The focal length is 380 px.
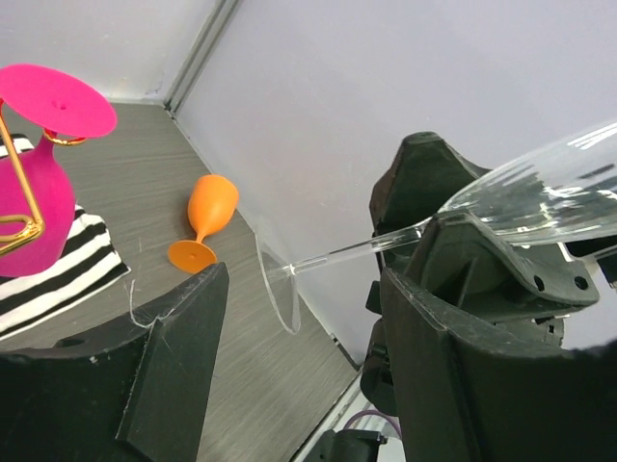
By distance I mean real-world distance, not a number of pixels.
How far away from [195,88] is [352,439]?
75.6 centimetres

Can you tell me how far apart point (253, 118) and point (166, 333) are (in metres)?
0.743

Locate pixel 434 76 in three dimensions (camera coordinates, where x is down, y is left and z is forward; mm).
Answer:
(-243, -195, 582)

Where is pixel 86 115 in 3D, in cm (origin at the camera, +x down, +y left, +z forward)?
(-8.6, 16.3, 27.4)

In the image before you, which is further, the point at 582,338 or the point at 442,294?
the point at 582,338

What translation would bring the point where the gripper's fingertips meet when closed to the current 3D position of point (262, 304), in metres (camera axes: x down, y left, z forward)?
(0.110, 0.078, 0.517)

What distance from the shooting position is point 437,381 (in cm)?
8.6

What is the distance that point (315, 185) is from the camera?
0.739m

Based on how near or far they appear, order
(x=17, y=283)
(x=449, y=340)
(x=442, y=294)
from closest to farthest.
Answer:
(x=449, y=340) → (x=442, y=294) → (x=17, y=283)

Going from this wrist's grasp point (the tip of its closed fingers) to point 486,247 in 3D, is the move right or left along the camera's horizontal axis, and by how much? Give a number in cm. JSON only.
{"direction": "right", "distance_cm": 7.0}

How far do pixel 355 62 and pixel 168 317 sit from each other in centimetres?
64.2

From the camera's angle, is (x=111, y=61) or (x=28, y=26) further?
(x=111, y=61)

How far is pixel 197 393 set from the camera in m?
0.111

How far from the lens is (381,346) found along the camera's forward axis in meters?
0.321

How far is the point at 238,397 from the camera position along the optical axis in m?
0.534

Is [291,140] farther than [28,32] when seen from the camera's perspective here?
Yes

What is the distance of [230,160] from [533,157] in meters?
0.739

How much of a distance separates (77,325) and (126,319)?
1.468 ft

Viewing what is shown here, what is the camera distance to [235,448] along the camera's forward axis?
1.604ft

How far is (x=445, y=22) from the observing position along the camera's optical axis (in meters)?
0.556

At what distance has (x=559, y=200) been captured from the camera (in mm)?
150

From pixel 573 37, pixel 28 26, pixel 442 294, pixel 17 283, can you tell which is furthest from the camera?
pixel 28 26

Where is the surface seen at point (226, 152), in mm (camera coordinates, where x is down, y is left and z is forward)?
(-178, 182, 836)

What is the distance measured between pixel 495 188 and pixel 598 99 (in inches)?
18.49

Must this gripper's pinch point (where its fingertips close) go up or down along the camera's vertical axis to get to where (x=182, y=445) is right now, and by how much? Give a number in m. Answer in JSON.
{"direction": "down", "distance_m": 0.039}

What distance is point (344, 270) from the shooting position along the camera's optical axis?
75.1 centimetres

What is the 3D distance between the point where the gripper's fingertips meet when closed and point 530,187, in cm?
10.0
